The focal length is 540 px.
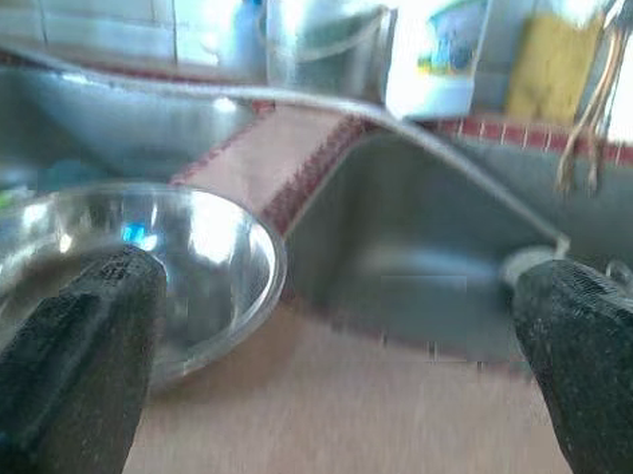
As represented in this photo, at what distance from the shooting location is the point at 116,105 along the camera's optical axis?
589 mm

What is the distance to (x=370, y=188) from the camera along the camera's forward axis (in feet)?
1.695

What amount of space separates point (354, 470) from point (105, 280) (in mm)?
124

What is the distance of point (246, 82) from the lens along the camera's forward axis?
1.820 ft

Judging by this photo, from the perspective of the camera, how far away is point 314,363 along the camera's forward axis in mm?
215

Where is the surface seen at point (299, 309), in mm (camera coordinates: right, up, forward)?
(-8, -33, 242)

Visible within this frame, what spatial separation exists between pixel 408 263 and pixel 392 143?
0.418 feet

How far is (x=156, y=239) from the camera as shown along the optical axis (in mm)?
253

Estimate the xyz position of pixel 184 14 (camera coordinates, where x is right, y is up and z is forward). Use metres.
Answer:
(-0.152, 0.256, 0.616)

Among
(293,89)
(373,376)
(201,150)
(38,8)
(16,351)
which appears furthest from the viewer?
(38,8)

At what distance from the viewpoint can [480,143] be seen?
50.1 centimetres

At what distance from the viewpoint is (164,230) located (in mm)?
253

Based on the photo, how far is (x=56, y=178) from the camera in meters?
0.538

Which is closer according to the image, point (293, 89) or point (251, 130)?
point (251, 130)

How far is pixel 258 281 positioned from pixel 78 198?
10.2 cm

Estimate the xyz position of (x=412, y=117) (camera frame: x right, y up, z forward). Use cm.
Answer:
(8.7, 10.9, 49.6)

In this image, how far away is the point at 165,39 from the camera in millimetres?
636

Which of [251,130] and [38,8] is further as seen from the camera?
[38,8]

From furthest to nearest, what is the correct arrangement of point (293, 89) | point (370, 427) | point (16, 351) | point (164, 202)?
point (293, 89) → point (164, 202) → point (370, 427) → point (16, 351)

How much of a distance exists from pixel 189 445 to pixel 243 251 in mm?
85

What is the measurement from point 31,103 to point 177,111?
0.194 meters

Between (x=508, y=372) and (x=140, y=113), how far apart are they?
19.37 inches

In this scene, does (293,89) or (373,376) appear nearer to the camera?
(373,376)
